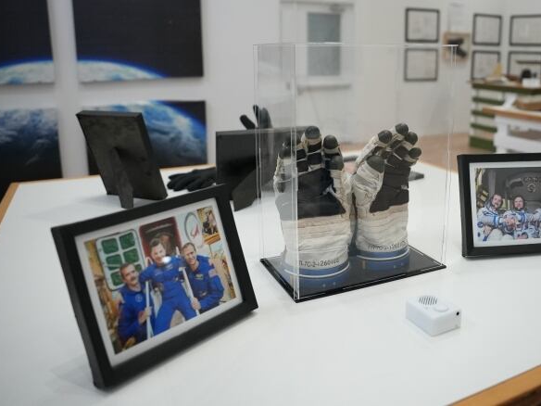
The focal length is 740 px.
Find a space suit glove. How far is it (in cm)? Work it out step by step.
Location: (314, 206)
Edges: (308, 128), (320, 278)
Apparent size = sqrt((320 - 308)^2 + (278 - 128)^2) = 150 px
Physical size ≈ 26.2 cm
Distance = focal length * physical size / apparent size = 740 * 26.2 / 150 = 129.3 cm
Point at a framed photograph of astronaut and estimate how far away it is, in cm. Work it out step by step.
Location: (154, 279)
Edges: (80, 329), (233, 227)
Apparent size = sqrt((233 - 80)^2 + (329 - 227)^2) = 184 px
Physical size ≈ 26.8 cm
Distance = focal length * physical size / apparent size = 740 * 26.8 / 184 = 107.8 cm
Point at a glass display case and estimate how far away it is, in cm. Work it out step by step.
Location: (352, 163)
Edges: (341, 291), (361, 44)
Apparent size = sqrt((361 - 341)^2 + (291 - 44)^2) = 248 px
Physical size ≈ 45.4 cm
Distance = focal length * physical size / apparent size = 740 * 45.4 / 248 = 135.5 cm
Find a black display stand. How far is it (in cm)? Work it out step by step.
Location: (355, 275)
Edges: (275, 279), (444, 266)
Apparent size = sqrt((444 - 275)^2 + (279 - 266)^2) = 169 px
Physical size ≈ 31.3 cm
Distance = focal length * physical size / apparent size = 740 * 31.3 / 169 = 137.1 cm
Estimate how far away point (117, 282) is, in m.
1.037
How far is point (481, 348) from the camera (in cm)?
113.3
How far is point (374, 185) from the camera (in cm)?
133.3
